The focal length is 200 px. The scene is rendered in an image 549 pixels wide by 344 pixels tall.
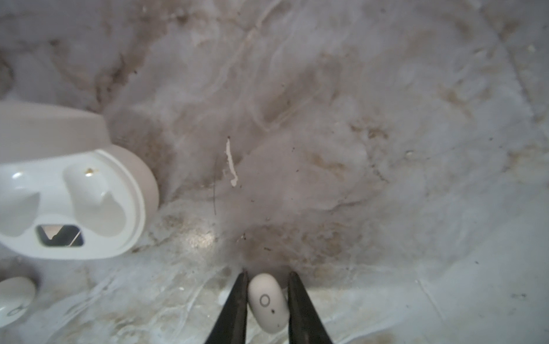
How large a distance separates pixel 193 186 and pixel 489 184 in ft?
0.421

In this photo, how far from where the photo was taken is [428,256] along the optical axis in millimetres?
97

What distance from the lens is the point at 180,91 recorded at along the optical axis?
74mm

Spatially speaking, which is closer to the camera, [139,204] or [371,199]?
[139,204]

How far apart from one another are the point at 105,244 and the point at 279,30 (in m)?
0.095

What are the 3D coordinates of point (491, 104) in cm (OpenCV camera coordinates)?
(8.5, -2.5, 8.0)

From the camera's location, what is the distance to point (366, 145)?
82 millimetres

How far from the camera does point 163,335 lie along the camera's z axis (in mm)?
103

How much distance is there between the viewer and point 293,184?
0.279 ft

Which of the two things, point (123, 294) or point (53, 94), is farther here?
point (123, 294)

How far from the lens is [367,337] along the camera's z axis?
109mm

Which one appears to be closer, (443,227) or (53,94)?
(53,94)

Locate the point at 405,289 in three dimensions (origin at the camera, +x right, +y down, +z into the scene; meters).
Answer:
(0.066, 0.055, 0.101)

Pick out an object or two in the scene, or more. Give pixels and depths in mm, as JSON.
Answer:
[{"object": "open white charging case", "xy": [68, 204], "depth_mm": 64}, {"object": "white earbud", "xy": [269, 301], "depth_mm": 84}]

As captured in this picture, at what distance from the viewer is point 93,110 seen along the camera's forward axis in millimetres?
74

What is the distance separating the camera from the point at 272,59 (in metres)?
0.072

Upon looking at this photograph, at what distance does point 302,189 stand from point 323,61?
4.7 centimetres

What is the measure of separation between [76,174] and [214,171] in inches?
1.78
